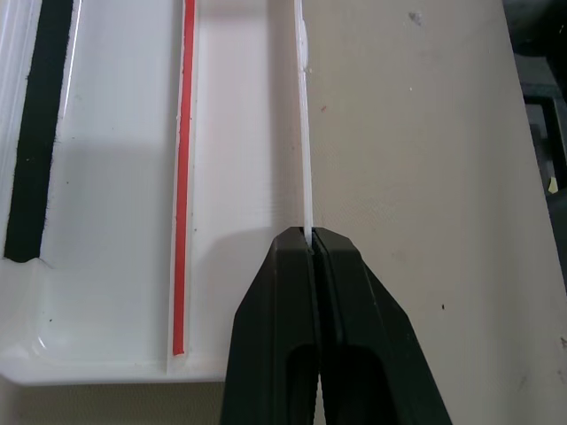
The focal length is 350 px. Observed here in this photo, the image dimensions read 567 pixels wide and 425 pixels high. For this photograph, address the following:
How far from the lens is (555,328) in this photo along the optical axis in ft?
0.362

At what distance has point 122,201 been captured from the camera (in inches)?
4.41

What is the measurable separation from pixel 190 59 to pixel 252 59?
2.3 cm

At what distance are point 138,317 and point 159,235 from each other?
2.5cm

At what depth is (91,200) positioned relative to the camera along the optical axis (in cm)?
11.2

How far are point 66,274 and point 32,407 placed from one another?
0.120ft

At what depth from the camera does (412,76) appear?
0.131m

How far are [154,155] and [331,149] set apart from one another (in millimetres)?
59

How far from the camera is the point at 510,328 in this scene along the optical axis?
110mm

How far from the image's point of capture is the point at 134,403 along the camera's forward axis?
9.3 centimetres

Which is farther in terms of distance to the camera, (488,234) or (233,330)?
(488,234)

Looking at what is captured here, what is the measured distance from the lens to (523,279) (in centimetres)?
11.4

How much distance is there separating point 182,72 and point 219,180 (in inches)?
1.71

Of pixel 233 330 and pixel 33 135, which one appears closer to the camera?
pixel 233 330

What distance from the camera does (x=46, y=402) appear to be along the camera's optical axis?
0.094 meters

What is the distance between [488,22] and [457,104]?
1.66 inches

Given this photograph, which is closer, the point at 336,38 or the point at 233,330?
the point at 233,330

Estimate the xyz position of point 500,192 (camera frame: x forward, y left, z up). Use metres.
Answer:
(0.121, -0.076, 0.007)

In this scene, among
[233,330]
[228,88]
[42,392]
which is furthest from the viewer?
[228,88]

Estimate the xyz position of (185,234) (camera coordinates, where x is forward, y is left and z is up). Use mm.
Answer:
(111, 31, -6)

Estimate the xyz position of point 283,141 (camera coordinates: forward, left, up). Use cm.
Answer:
(12.3, 0.0, 2.5)

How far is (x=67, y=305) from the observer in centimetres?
10.5

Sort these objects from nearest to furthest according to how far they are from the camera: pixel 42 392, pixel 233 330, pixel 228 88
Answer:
pixel 233 330 → pixel 42 392 → pixel 228 88
